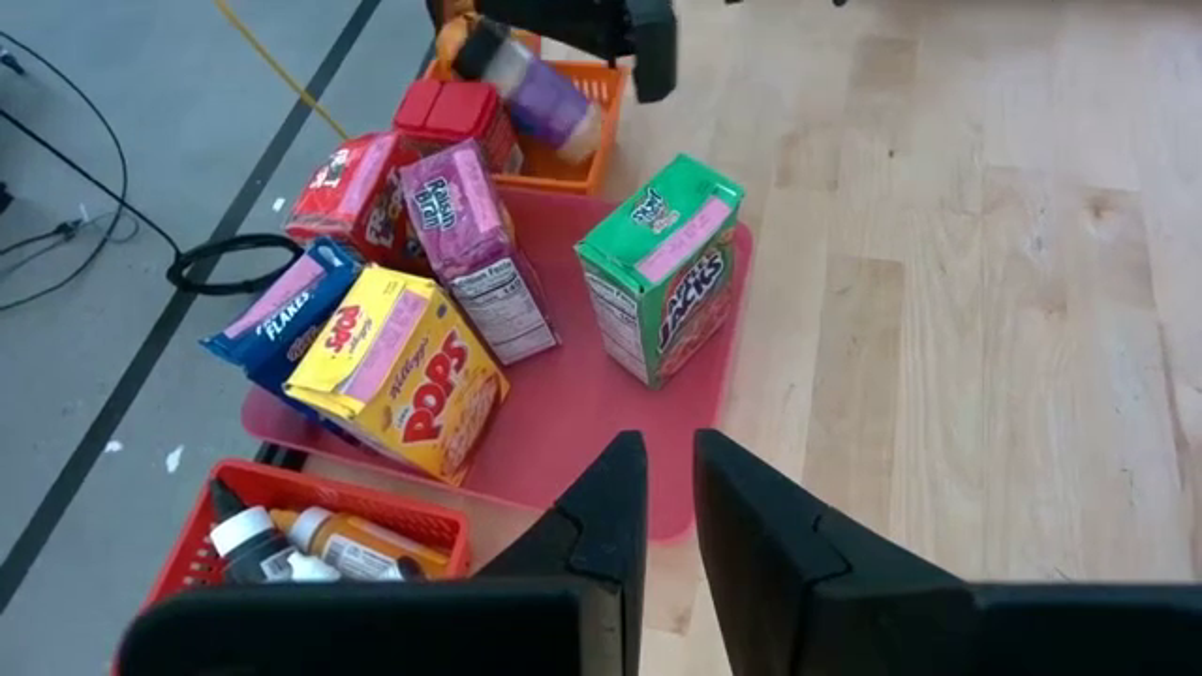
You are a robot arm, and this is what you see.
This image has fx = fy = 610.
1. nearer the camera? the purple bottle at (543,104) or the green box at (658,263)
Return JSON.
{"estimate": "green box"}
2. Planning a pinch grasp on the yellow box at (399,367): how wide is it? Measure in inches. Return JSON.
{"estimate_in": 3}
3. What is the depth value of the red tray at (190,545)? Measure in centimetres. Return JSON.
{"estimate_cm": 31}
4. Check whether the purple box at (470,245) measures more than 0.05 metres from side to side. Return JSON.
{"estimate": false}
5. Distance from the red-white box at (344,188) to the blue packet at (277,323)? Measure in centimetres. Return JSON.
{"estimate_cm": 8}
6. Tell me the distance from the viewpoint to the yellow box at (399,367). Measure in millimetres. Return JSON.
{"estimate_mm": 274}
